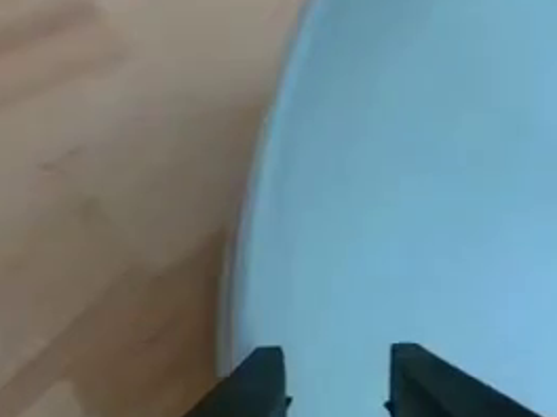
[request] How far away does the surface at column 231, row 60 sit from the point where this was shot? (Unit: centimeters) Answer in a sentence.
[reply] The distance from the camera to the surface at column 231, row 60 is 22.0 centimeters.
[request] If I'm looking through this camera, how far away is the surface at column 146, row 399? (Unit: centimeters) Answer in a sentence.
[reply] The surface at column 146, row 399 lies at roughly 16.7 centimeters from the camera.
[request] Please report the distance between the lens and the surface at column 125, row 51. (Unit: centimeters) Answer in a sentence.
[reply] From where the picture was taken, the surface at column 125, row 51 is about 19.6 centimeters away.
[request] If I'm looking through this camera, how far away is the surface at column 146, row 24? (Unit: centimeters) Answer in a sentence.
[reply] The estimated depth of the surface at column 146, row 24 from the camera is 20.4 centimeters.
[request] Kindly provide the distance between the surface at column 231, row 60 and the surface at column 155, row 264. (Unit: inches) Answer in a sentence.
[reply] The distance separating the surface at column 231, row 60 and the surface at column 155, row 264 is roughly 3.0 inches.
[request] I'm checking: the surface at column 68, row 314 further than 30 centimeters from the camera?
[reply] No.
